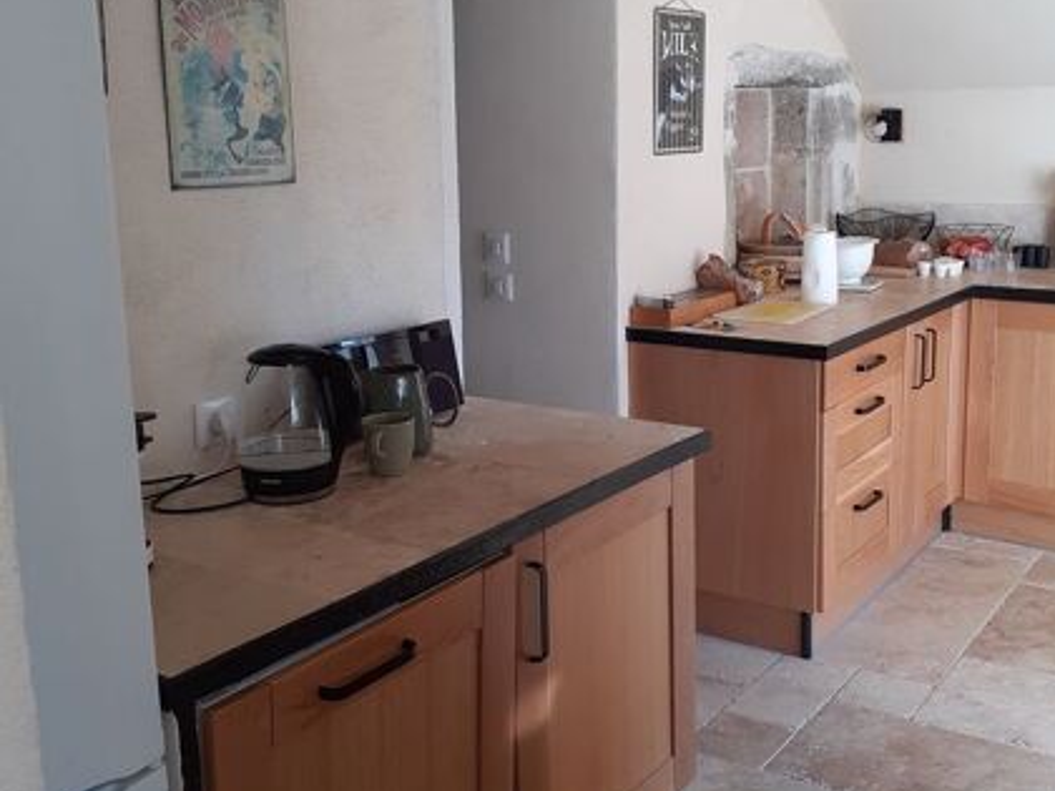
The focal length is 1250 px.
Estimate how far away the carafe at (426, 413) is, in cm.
233.0
